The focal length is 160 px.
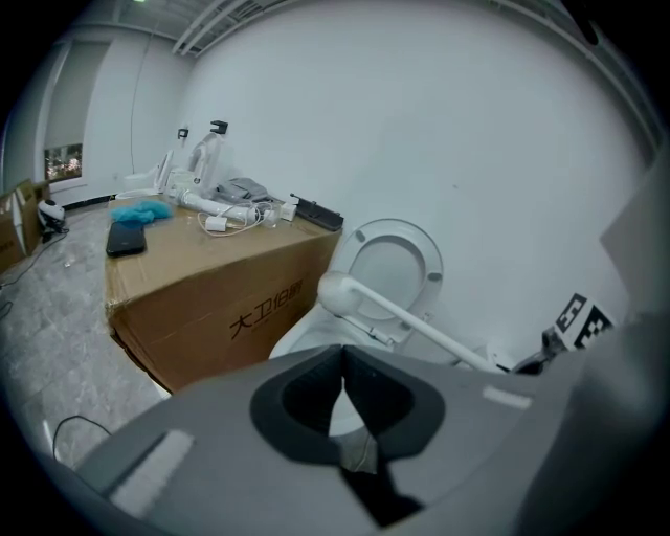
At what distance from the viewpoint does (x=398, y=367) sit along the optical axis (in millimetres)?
69

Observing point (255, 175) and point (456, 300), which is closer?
point (456, 300)

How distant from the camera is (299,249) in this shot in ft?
1.659

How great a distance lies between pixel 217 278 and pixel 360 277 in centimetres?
42.6

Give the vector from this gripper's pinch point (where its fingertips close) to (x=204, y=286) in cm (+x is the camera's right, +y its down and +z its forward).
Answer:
(-25.4, -1.8, 13.0)

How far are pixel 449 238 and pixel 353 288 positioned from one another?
1.827 feet

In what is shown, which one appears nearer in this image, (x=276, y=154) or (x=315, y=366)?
(x=315, y=366)

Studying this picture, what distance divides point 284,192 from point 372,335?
879mm

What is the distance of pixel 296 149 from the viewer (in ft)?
2.467

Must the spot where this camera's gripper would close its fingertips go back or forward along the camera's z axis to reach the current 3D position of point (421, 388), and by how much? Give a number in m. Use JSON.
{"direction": "back", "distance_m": 0.058}

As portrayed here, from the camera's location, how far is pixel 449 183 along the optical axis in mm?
542

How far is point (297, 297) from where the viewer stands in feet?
2.223

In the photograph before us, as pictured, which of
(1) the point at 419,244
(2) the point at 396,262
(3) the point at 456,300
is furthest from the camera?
(3) the point at 456,300

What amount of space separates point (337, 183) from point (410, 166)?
34.8 centimetres

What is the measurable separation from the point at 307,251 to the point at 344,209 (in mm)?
329

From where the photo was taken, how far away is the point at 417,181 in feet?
1.939

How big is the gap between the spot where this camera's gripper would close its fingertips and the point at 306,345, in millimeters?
524

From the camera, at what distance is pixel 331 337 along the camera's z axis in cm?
61.2

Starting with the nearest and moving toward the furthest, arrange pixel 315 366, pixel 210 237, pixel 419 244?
pixel 315 366, pixel 210 237, pixel 419 244

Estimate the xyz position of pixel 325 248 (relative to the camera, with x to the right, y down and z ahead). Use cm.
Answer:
(-5.9, -8.3, 69.2)

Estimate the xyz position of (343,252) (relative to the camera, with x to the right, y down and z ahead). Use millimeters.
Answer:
(18, -50, 539)

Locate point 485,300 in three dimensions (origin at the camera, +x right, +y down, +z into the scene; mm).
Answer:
(709, 163, 596)

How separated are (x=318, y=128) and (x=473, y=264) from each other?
39.98 inches

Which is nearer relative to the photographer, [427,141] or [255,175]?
[427,141]

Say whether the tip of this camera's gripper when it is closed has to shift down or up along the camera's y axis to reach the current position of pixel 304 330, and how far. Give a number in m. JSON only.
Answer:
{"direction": "down", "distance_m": 0.162}

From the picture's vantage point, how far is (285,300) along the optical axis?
1.933 ft

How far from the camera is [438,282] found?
0.448 m
